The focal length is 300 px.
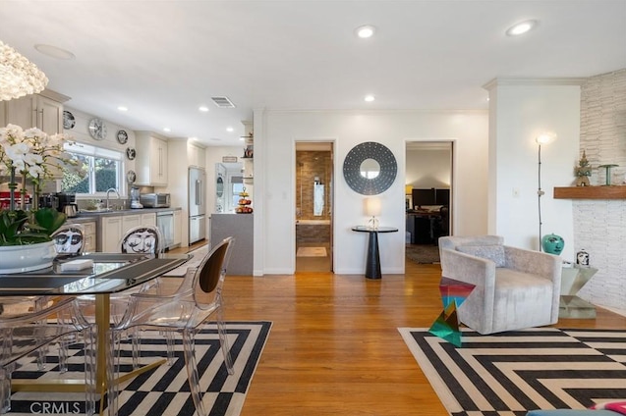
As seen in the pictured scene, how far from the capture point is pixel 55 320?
8.90ft

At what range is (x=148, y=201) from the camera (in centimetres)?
621

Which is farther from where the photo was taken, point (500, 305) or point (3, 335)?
point (500, 305)

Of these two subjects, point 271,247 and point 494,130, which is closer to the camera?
point 494,130

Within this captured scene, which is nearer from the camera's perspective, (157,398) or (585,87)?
(157,398)

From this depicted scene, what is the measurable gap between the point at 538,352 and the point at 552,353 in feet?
0.32

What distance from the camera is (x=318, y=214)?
875 cm

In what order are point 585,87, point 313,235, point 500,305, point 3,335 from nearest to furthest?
point 3,335, point 500,305, point 585,87, point 313,235

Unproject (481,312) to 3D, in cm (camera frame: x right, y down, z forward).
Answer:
(143, 89, 254)

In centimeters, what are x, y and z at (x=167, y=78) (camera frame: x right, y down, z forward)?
(-168, -151, 346)

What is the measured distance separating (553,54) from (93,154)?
22.2ft

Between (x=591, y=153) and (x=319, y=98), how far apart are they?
3.33 m

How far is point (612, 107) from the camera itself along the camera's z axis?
3349 mm

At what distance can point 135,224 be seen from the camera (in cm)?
529

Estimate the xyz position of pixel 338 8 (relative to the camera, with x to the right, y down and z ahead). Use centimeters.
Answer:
(18, -146, 218)

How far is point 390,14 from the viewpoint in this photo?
2.25m

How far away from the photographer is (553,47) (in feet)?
9.08

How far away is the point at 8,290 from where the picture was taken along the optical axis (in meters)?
1.35

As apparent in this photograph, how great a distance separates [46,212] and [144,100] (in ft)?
10.1

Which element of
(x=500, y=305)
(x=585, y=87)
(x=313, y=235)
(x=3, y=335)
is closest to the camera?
(x=3, y=335)

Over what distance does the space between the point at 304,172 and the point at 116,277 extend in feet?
23.8

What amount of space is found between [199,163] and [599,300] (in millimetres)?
7921

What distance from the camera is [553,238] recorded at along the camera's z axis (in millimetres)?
3277
